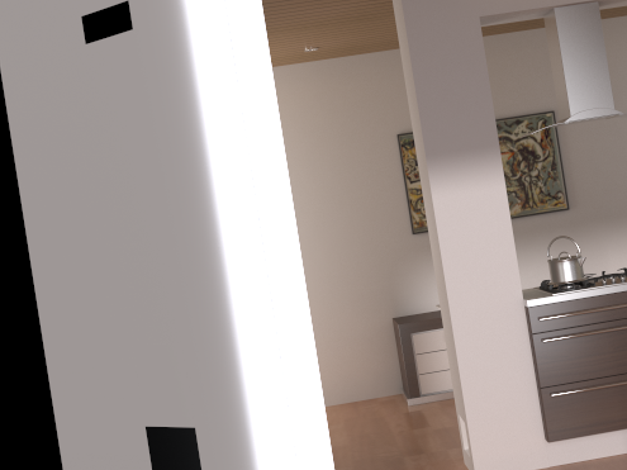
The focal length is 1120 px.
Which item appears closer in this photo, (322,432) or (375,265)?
(322,432)

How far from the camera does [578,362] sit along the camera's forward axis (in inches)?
231

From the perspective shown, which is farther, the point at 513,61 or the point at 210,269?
the point at 513,61

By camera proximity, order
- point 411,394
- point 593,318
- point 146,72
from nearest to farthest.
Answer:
point 146,72 < point 593,318 < point 411,394

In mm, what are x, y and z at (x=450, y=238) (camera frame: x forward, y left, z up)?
(5929, -725, -20)

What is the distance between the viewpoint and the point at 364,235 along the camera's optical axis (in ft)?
29.1

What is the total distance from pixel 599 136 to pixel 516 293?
337 cm

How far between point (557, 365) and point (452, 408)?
7.16 feet

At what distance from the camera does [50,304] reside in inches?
96.6

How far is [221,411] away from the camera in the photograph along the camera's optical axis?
8.09 ft

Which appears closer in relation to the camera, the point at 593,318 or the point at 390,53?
the point at 593,318

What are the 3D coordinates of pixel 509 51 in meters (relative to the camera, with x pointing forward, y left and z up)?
(8.85, -1.57, 1.47)

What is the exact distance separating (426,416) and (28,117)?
5.80 metres

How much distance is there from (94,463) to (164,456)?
0.15m

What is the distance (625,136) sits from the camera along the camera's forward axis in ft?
29.2

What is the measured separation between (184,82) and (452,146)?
3.62 meters

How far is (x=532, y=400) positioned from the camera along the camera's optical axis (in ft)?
19.5

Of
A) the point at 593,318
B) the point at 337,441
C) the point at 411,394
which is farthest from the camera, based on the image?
the point at 411,394

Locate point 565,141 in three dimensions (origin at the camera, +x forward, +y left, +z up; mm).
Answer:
(8876, -2017, 750)

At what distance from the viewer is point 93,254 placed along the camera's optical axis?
2454 mm

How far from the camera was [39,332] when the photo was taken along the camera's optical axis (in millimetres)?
2456

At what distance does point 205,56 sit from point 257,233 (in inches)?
15.8

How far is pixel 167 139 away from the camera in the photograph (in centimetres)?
245
